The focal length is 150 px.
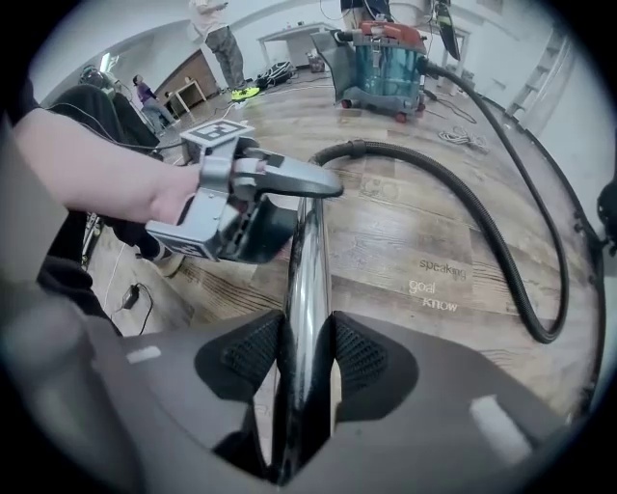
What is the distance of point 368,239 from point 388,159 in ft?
0.95

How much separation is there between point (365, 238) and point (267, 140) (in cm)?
58.2

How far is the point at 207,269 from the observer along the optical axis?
34.0 cm

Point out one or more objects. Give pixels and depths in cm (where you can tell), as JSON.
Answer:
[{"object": "brown wood-grain plank floor", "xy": [386, 217], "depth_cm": 30.7}, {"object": "black ribbed hose", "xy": [482, 223]}, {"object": "shiny chrome metal wand tube", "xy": [307, 261]}]

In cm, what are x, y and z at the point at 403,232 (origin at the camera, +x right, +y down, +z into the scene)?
(21.0, -1.8, 28.6)

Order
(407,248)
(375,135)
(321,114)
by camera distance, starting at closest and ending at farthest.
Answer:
(407,248) → (375,135) → (321,114)

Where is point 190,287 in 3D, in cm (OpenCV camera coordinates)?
(-32.4, 12.9, 32.8)

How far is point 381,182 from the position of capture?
35.0 centimetres

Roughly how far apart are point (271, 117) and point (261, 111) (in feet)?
0.71

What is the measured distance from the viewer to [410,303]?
22.7cm

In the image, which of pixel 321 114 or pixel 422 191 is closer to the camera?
pixel 422 191

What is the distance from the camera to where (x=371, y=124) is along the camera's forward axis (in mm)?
482

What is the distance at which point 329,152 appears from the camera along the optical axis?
13.71 inches

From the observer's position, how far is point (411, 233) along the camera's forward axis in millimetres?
281

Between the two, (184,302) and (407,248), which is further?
(184,302)

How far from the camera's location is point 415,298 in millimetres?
229

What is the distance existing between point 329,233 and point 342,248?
46mm

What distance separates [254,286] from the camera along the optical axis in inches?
11.80
